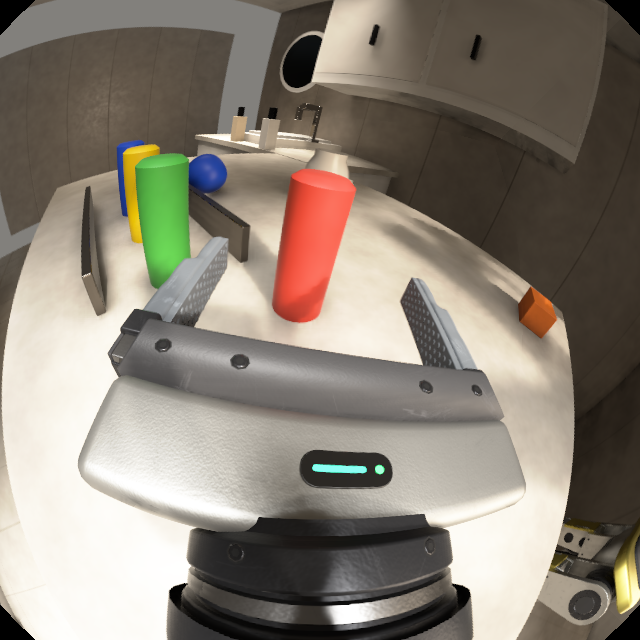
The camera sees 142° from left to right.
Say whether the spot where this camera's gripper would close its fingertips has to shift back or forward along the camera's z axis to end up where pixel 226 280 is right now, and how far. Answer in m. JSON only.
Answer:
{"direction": "forward", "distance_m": 0.123}

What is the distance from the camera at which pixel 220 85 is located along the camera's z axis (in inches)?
100.80

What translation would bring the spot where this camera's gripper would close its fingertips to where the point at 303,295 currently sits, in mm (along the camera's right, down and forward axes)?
(-15, 8, 77)

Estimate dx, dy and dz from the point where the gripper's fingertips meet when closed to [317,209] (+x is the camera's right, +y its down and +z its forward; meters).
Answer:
(-0.002, -0.050, 0.023)

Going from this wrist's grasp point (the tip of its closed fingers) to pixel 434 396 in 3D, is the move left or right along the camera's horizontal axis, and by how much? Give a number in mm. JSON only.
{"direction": "right", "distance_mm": 32}

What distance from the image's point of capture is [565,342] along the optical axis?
1.230 ft

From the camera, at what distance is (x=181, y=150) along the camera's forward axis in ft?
9.690

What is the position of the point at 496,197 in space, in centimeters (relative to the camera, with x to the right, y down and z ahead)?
(110.1, -76.4, 121.9)

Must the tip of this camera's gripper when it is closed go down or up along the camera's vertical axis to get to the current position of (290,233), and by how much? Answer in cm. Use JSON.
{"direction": "up", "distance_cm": 3.8}

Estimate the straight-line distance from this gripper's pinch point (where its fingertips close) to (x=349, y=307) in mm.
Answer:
139

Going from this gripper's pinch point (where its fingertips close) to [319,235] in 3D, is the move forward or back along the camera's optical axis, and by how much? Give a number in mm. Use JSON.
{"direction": "forward", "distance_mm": 38}

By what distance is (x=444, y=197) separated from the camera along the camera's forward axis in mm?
1472

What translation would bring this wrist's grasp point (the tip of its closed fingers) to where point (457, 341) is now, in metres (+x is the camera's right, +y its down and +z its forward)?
(0.064, 0.040, -0.041)

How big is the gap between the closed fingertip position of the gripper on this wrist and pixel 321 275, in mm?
68

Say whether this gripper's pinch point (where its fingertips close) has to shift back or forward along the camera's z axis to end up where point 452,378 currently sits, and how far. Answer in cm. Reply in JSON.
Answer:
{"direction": "back", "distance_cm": 7.8}

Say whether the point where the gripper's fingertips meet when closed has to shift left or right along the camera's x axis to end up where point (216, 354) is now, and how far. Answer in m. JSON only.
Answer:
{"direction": "left", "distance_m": 0.025}

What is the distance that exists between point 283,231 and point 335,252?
0.153 feet

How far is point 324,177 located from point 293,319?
5.21 inches

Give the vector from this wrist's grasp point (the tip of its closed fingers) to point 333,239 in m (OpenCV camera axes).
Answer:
(0.010, -0.034, 0.046)

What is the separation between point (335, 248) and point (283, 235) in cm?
4.4
